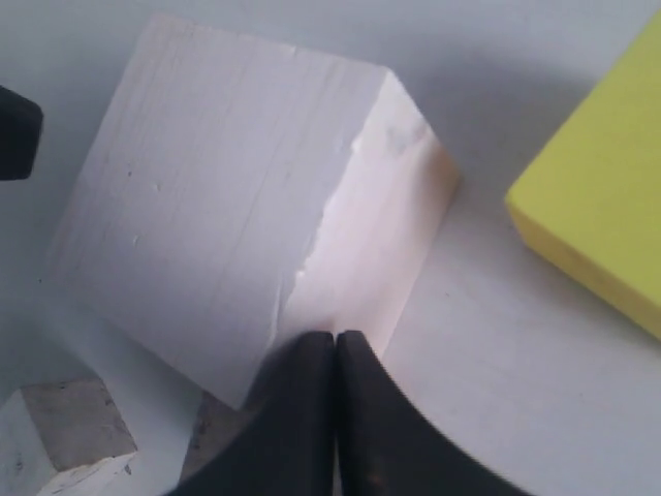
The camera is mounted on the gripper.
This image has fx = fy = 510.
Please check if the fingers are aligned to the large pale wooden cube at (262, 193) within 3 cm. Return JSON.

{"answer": false}

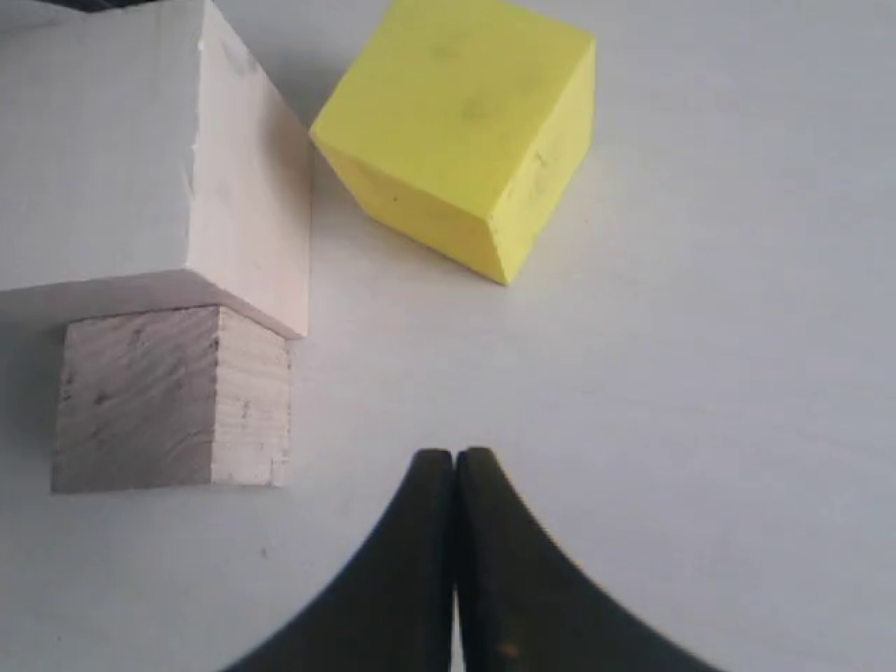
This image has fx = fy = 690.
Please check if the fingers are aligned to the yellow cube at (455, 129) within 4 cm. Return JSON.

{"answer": false}

